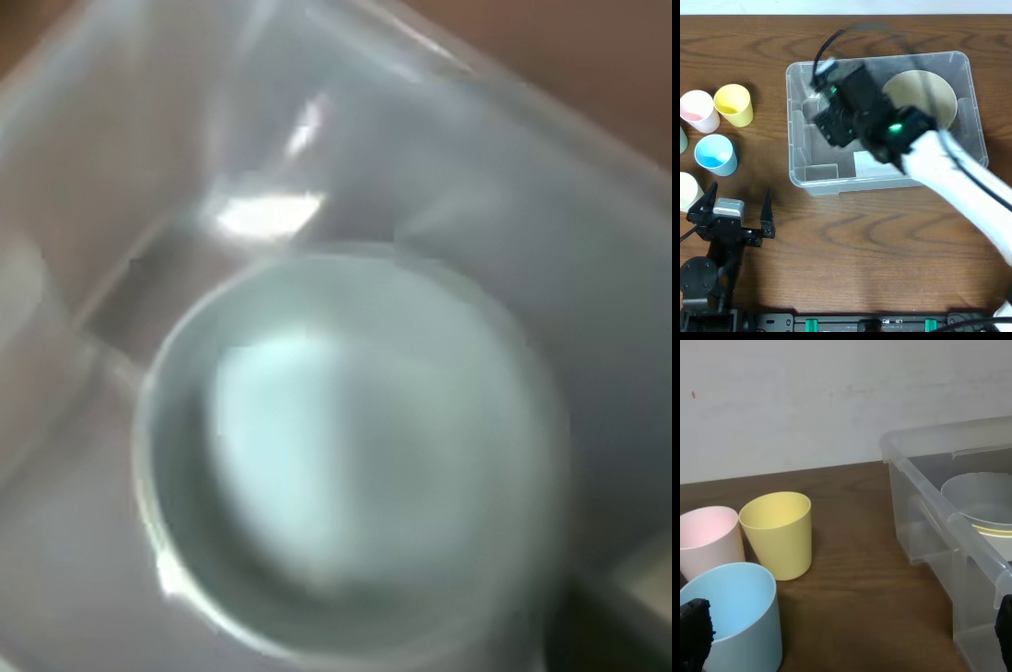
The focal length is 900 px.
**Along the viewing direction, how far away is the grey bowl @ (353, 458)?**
31.1 cm

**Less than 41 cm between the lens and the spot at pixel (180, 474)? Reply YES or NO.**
YES

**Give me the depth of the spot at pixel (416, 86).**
22.4 cm

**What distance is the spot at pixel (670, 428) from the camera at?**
28.5 cm

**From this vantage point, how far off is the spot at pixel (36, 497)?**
30.1 cm

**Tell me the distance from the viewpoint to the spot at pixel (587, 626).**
9.0 cm

